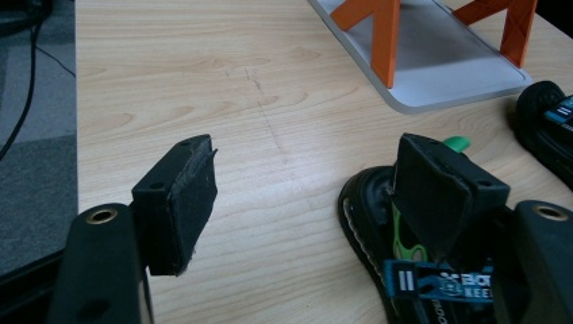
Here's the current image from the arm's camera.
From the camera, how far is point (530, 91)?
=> ~33.9 cm
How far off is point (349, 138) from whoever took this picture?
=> ~28.4 cm
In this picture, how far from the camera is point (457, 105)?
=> ~35.2 cm
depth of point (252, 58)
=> ~32.4 cm
